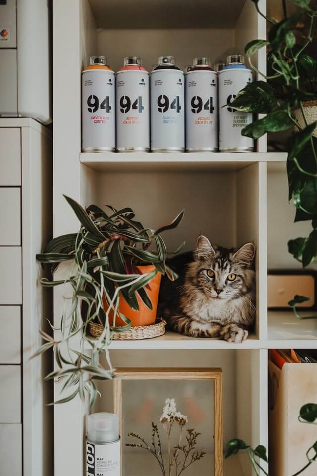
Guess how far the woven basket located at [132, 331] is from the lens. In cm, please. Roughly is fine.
Around 133 cm.

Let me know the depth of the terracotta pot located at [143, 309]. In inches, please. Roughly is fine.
Around 53 in.

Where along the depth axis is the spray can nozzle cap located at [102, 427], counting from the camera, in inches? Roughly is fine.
Around 52 in.

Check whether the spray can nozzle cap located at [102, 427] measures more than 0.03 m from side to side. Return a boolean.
True

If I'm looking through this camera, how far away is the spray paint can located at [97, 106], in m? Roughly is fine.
Around 1.32 m.

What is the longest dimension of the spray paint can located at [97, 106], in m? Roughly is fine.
Around 0.19 m.

